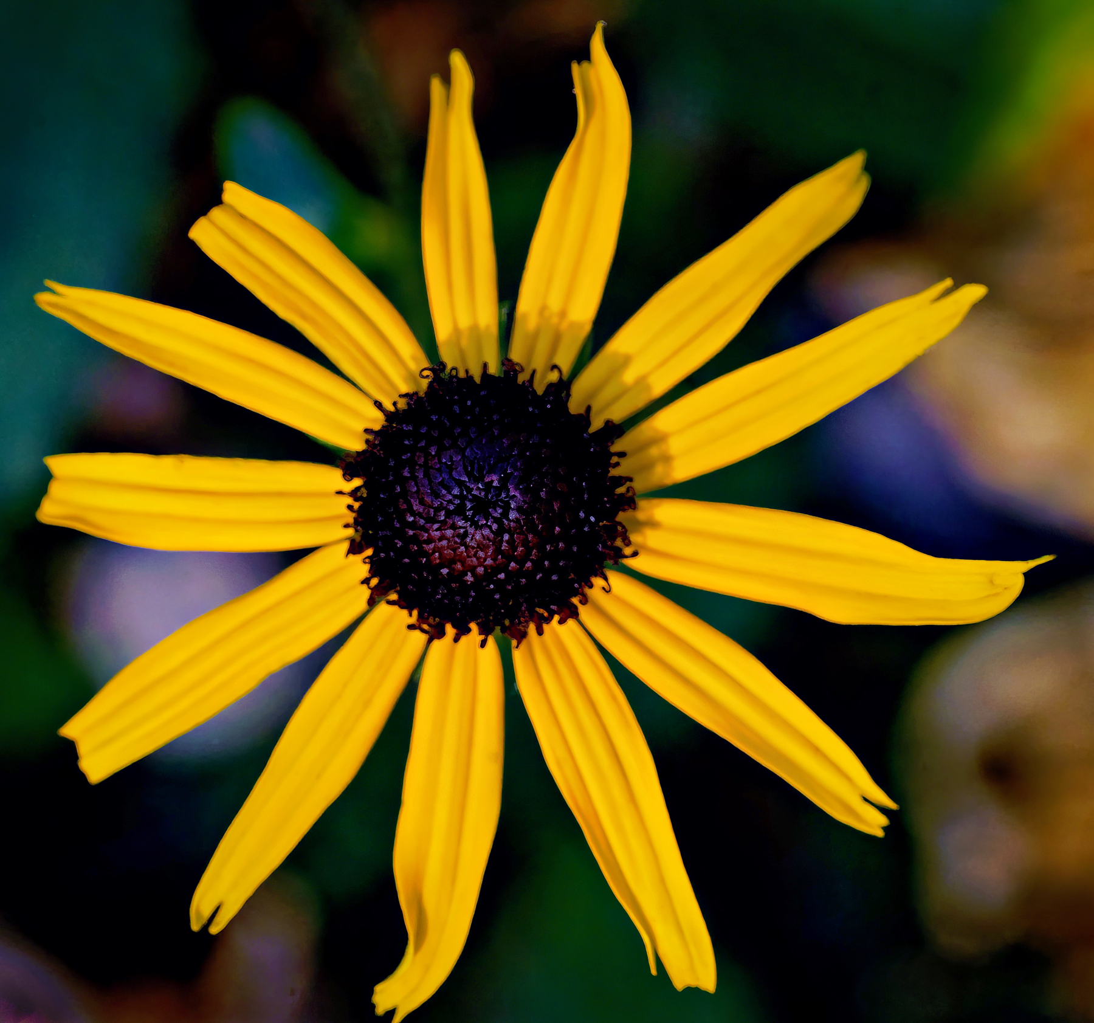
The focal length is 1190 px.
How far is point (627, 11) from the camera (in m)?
0.110
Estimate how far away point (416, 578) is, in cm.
8.3
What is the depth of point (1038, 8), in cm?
10.0
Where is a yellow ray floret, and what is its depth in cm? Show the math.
Position in the image: (815, 563)
Edge pixels: (628, 530), (1012, 600)
Size in the image = sqrt((1012 - 628)^2 + (600 - 530)^2) = 390 px
Physical size ≈ 2.6 cm
Depth = focal length * physical size / size in the image = 1190 * 2.6 / 390 = 7.9 cm
